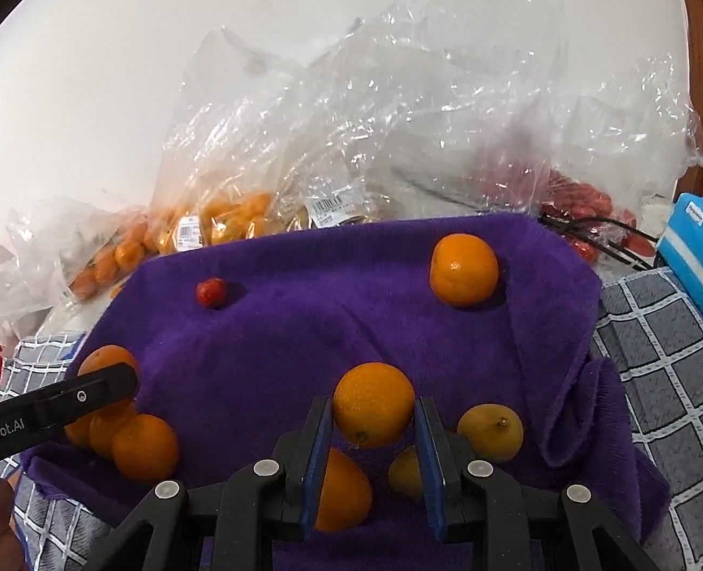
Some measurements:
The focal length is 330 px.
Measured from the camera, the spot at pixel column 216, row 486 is 68 mm away.
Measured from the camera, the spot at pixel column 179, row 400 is 176 mm away.
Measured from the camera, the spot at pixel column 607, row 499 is 72 mm away.
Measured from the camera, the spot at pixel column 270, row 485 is 68 mm away.
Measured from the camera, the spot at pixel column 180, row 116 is 266 mm away.
